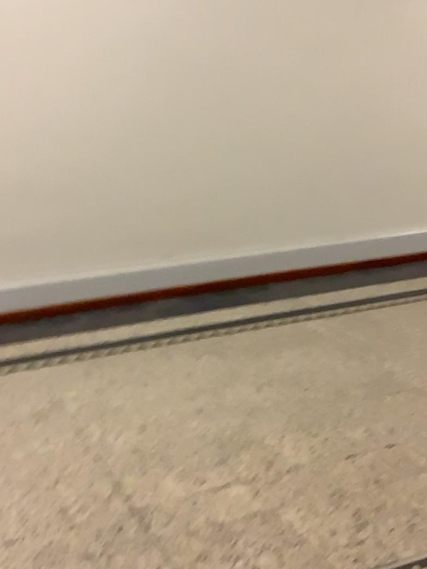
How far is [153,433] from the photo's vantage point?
135 inches

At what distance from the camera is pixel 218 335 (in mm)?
4559

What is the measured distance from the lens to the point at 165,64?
489 centimetres

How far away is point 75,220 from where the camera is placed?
4898mm

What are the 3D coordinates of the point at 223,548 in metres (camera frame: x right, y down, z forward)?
(0.03, 0.79, 2.66)

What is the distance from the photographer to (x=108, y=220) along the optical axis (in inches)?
196

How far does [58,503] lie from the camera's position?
2.93 metres

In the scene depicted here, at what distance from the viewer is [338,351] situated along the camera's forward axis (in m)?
4.27

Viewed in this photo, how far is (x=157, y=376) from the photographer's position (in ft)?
13.2

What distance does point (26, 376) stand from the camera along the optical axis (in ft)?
13.3

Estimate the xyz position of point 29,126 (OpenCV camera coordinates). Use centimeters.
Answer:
(-99, -85, 467)

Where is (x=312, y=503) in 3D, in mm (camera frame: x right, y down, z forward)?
(327, 718, 2897)
